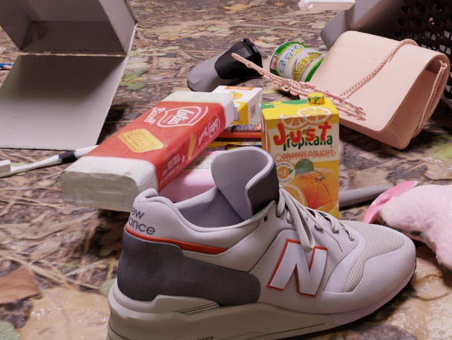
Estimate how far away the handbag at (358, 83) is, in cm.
75.1
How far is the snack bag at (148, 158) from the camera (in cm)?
64.7
